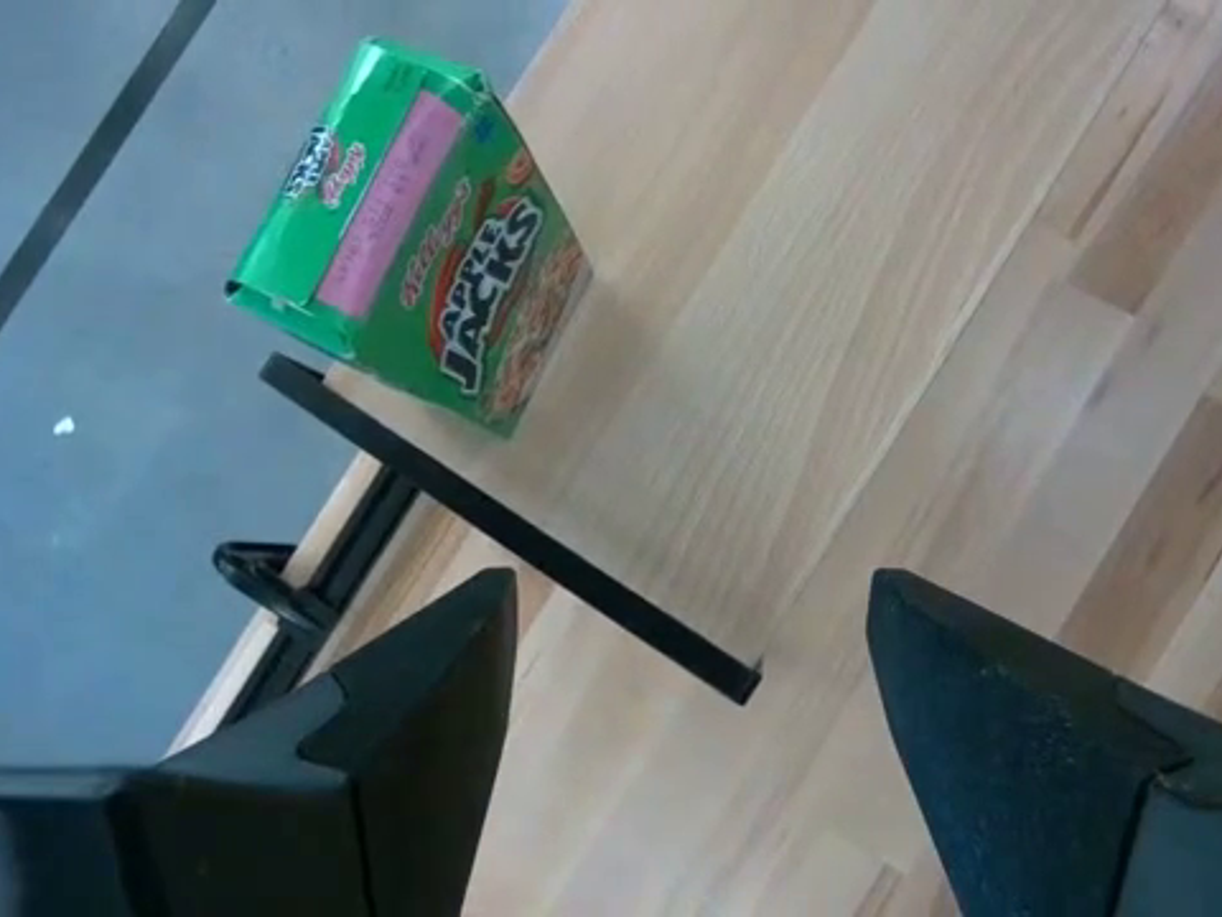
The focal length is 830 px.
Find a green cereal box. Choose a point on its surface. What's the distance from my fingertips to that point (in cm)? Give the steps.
Where the fingertips would meet: pixel (705, 609), depth ≈ 11.0 cm
Green cereal box: pixel (411, 266), depth ≈ 20.1 cm
Forward = object depth - fingertip depth = 20.1 - 11.0 = 9.1 cm
Right of the fingertips ≈ -6.3 cm
Down from the fingertips ≈ -6.8 cm
Total distance = sqrt(forward^2 + right^2 + down^2) = sqrt(9.1^2 + (-6.3)^2 + (-6.8)^2) = 13.0 cm
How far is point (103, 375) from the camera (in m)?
1.549
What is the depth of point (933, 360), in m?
0.283
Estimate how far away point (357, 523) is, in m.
0.458
